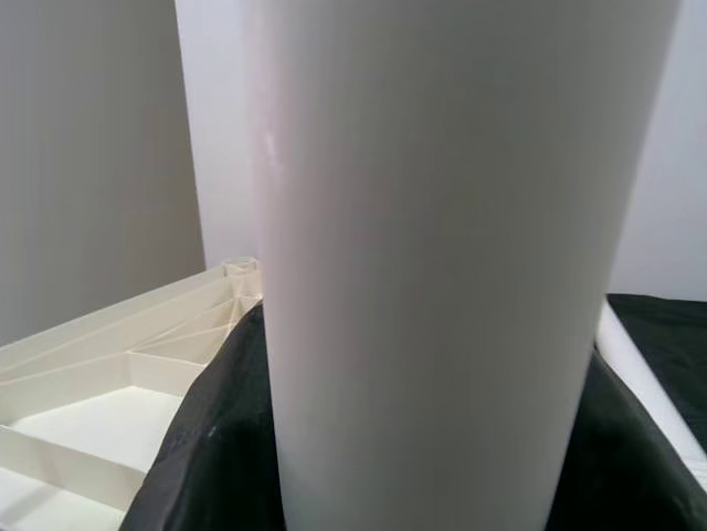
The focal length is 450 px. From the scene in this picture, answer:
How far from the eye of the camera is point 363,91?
0.046 meters

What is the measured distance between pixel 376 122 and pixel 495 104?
1.2cm

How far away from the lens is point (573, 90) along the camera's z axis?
45 mm

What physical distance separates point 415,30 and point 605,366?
2.25 inches

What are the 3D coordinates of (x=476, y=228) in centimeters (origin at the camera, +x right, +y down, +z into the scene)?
(1.3, -0.3, 4.9)

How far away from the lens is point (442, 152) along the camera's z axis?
1.81 inches

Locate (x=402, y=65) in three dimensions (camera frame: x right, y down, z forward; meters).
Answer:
(0.005, -0.019, 0.044)

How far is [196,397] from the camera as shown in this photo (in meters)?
0.061

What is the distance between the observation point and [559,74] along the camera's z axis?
0.044m

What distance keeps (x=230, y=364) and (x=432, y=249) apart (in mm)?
34

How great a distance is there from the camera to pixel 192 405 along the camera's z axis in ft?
0.197

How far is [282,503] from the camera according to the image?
63 millimetres

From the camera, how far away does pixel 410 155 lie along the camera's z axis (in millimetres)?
47

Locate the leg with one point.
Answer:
[442, 278]
